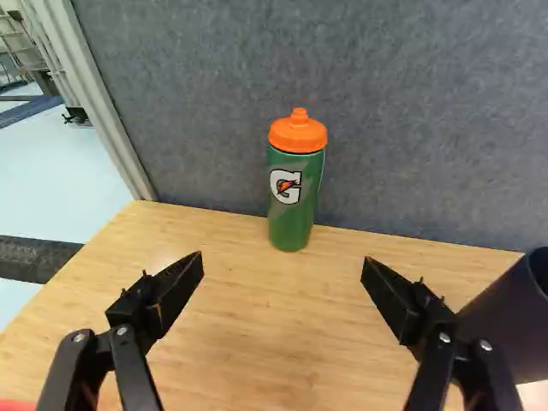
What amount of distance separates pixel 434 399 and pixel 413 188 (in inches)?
13.47

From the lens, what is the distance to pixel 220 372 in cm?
23.1

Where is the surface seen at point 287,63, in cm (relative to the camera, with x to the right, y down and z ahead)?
(0.7, -19.3, 26.1)

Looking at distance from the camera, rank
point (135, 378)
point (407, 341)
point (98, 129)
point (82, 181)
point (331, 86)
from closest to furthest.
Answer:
point (135, 378) → point (407, 341) → point (331, 86) → point (98, 129) → point (82, 181)

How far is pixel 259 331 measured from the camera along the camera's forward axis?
0.264 meters

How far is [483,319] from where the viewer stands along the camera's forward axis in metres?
0.180

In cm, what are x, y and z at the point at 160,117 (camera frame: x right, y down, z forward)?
(-20.0, -15.8, 33.5)

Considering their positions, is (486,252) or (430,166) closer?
(430,166)

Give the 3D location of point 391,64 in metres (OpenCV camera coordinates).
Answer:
(0.134, -0.181, 0.245)

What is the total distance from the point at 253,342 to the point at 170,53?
39.5cm

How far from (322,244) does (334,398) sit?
21.1cm

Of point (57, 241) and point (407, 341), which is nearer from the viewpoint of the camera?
point (407, 341)

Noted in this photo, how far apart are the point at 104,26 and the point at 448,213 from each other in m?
0.607

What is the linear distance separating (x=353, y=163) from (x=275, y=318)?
10.49 inches

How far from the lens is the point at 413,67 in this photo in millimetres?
243

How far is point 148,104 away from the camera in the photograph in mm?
323

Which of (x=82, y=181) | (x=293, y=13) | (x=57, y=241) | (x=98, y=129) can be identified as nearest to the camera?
(x=293, y=13)

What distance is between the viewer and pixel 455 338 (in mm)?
104

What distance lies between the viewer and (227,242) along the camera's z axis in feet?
1.202

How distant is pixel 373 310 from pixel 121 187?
1962 mm

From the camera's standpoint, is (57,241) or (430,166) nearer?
(430,166)

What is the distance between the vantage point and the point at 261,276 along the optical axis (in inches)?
12.66

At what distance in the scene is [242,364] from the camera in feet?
0.781
